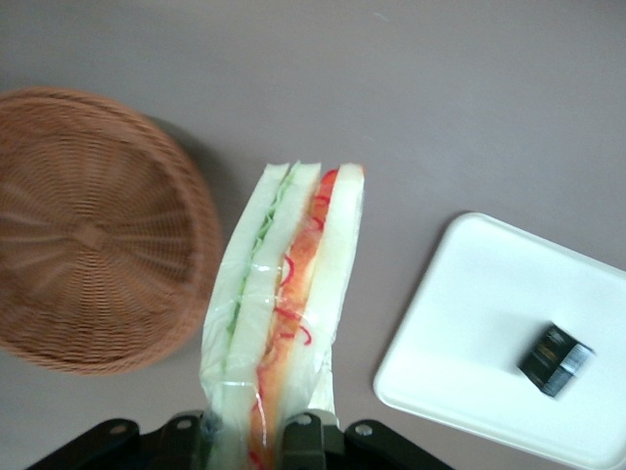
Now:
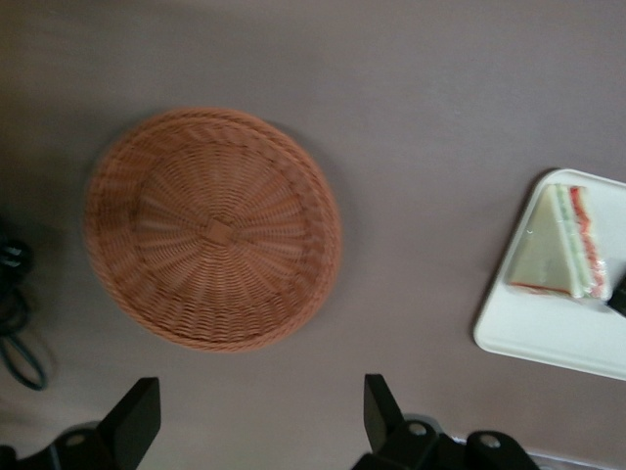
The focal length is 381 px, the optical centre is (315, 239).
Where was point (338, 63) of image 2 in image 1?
[241, 67]
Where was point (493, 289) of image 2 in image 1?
[397, 335]
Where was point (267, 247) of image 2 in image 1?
[145, 258]
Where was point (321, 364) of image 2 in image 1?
[201, 399]
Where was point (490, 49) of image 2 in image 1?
[404, 76]
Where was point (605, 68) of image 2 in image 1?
[521, 113]
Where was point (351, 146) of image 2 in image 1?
[249, 159]
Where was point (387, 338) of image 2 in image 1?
hidden
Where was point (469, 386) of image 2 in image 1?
hidden
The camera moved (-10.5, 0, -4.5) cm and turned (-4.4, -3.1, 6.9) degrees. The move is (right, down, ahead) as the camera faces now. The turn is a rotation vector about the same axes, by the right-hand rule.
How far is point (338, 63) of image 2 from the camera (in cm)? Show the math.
Same point in image 1: (241, 67)
Lens distortion: small
Without the rotation = (241, 67) rotated by (4.4, 3.1, -6.9) degrees = (237, 42)
Parallax in x = 237 - 338 = -101 px
Pixels from centre = 237 - 315 = -78 px
Depth = (focal length * move right - pixels from centre * move ahead) / parallax = (381 * (-10.5) - (-78) * (-4.5)) / (-101) = (-4000.5 - 351) / (-101) = -4351.5 / (-101) = 43.1 cm
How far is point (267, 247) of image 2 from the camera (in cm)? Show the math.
Same point in image 1: (145, 258)
Lens distortion: small
Without the rotation = (145, 258) rotated by (4.4, 3.1, -6.9) degrees = (171, 247)
Parallax in x = 171 - 267 = -96 px
Pixels from centre = 171 - 315 = -144 px
Depth = (focal length * move right - pixels from centre * move ahead) / parallax = (381 * (-10.5) - (-144) * (-4.5)) / (-96) = (-4000.5 - 648) / (-96) = -4648.5 / (-96) = 48.4 cm
